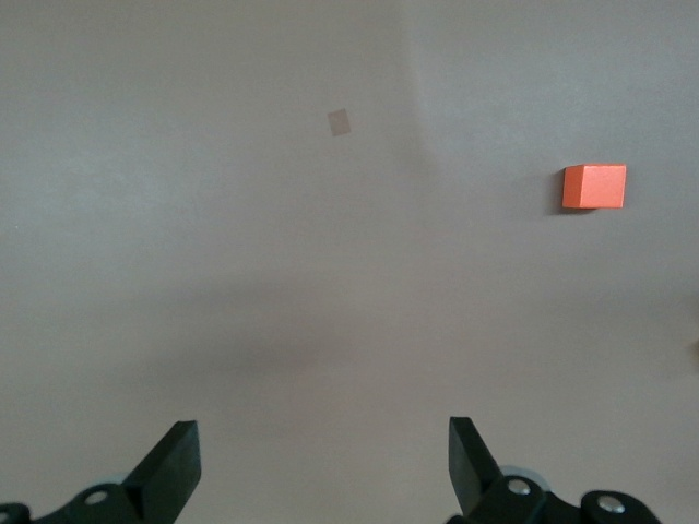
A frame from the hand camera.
jaw alignment to the orange cube at (593, 186) ... 28.3 centimetres to the right and 12.6 centimetres up
the orange cube at (593, 186) forward offset from fingertips along the tool axis ... 32.5 centimetres
